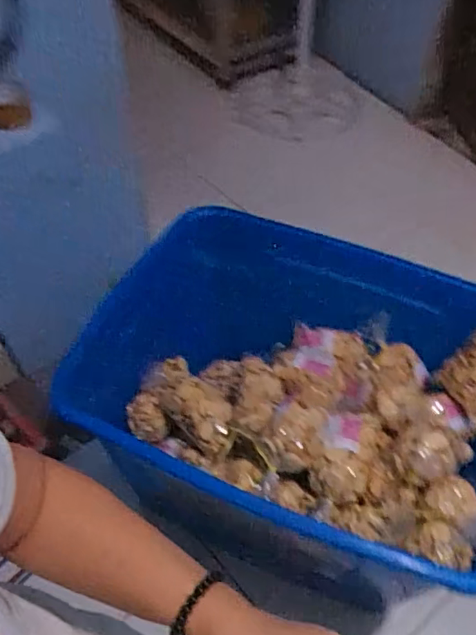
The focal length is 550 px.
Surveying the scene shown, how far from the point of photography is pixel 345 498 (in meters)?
0.857

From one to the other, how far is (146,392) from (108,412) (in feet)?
0.277

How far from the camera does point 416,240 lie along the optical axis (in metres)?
1.989

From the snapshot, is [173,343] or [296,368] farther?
[173,343]

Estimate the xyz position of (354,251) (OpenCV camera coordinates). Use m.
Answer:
(0.226, -0.123, 1.095)

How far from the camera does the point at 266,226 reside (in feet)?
3.733

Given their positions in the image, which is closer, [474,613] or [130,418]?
[130,418]

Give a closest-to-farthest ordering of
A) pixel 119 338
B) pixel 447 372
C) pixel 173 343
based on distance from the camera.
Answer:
pixel 447 372 < pixel 119 338 < pixel 173 343

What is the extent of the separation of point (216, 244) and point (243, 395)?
1.148 feet

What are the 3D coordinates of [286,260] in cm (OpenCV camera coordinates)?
(10.0, -11.2, 116.0)

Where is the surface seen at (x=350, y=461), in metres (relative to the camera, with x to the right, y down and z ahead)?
(0.184, 0.236, 0.870)

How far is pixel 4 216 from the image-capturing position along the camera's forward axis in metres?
1.096

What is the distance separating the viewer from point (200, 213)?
45.63 inches

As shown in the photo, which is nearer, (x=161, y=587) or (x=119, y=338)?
(x=161, y=587)

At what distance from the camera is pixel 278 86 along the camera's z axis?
203.1 cm

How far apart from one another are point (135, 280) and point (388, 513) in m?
0.762

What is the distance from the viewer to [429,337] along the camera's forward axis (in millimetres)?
1122

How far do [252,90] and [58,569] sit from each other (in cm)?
188.7

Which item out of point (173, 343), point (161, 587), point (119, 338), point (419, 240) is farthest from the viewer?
point (419, 240)

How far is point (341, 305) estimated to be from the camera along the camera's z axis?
1161mm

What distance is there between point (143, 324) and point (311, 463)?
650 millimetres

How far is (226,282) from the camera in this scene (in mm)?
1233

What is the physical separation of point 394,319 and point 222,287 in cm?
37.7
